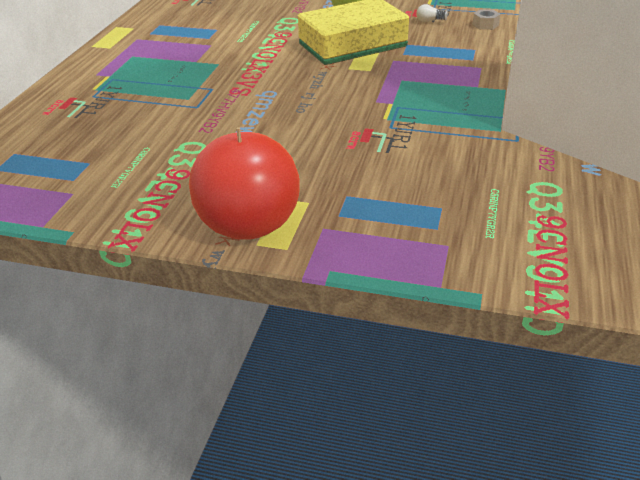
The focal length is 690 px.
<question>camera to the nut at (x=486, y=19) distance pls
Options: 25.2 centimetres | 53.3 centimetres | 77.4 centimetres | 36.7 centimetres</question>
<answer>77.4 centimetres</answer>
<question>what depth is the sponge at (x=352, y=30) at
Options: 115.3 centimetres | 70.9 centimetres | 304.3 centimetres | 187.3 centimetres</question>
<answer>70.9 centimetres</answer>
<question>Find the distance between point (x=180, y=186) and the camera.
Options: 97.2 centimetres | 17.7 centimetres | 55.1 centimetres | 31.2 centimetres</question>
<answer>55.1 centimetres</answer>
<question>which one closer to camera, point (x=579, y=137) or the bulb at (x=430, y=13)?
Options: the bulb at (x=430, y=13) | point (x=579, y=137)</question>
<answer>point (x=579, y=137)</answer>
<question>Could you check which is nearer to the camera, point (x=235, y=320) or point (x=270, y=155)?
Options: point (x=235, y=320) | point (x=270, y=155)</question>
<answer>point (x=270, y=155)</answer>
